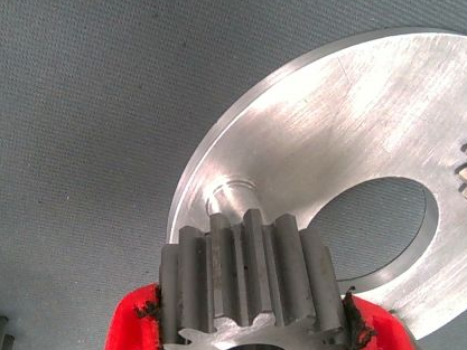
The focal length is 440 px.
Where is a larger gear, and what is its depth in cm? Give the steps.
Location: (253, 312)
Edge pixels: (162, 307), (337, 292)
Size in pixels = sqrt((337 - 162)^2 + (307 - 292)^2) = 176 px
Actual size: about 3.5 cm
Distance from the camera = focal length * actual size / size in pixels = 440 * 3.5 / 176 = 8.8 cm
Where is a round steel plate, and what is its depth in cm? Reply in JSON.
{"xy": [375, 105], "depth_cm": 12.2}
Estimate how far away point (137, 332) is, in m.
0.088
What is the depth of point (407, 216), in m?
0.156
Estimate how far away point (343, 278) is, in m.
0.170
